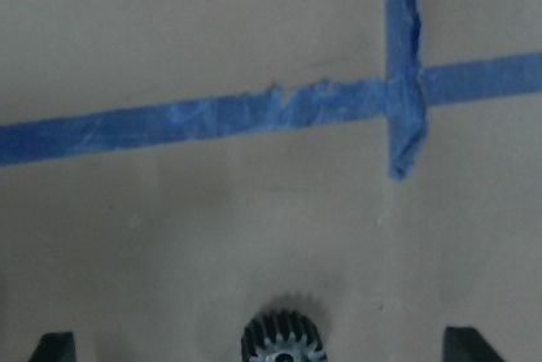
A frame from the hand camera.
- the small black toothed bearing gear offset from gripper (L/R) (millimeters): right by 8
